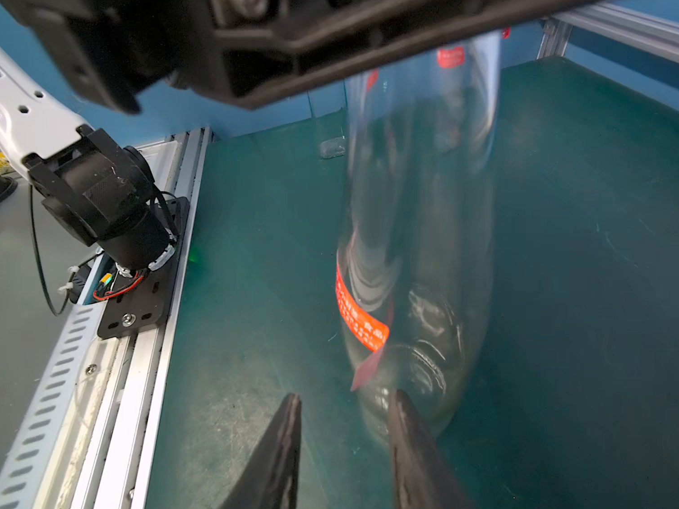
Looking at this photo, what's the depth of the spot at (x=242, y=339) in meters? 0.313 m
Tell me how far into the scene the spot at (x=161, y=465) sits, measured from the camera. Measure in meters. 0.254 m
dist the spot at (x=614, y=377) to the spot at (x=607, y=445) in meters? 0.053 m
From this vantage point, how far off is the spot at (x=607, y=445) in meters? 0.223 m
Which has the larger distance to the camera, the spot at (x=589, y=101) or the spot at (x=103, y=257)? The spot at (x=589, y=101)
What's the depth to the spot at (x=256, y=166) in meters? 0.507 m
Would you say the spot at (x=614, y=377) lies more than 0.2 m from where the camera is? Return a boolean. True
